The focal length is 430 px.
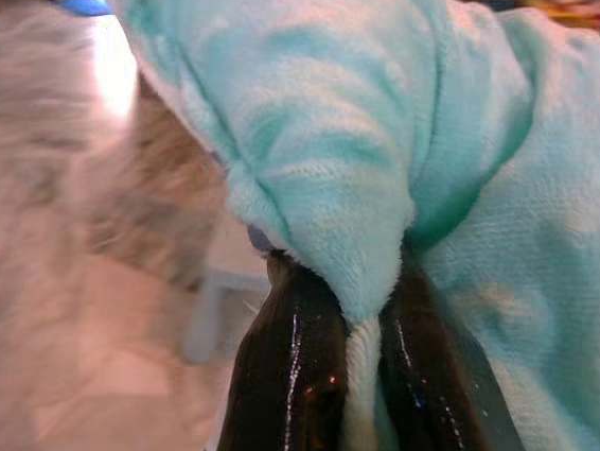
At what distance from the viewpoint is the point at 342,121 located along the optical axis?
7.0 cm

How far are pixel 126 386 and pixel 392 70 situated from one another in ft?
3.374

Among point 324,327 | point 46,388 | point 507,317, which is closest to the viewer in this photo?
point 324,327

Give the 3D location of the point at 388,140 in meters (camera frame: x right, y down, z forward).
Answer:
(0.015, -0.015, 0.074)

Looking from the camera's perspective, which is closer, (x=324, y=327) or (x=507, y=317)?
(x=324, y=327)

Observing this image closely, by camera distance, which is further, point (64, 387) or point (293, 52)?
point (64, 387)

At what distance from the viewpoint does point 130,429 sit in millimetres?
897

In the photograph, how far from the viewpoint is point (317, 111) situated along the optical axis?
0.235ft

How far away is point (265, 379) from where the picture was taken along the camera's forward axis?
0.195 ft

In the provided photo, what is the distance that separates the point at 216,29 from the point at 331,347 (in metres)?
0.068

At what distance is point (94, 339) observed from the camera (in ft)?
3.328

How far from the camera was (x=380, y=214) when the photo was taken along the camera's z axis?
68mm

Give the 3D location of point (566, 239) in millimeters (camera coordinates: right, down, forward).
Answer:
(51, 3, 80)

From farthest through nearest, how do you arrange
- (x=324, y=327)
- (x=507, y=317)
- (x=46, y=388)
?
(x=46, y=388) → (x=507, y=317) → (x=324, y=327)

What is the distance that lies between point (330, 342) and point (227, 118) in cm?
4.6

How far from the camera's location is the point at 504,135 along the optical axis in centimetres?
9.5

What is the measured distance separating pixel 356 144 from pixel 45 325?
1147 millimetres

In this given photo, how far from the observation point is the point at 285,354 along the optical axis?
0.199ft

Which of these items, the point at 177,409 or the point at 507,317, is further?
the point at 177,409

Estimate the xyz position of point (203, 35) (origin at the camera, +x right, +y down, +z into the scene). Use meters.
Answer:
(-0.021, -0.040, 0.090)

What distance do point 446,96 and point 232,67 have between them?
47mm

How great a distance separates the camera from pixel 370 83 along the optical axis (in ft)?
0.261

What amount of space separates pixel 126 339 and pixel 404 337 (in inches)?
42.74
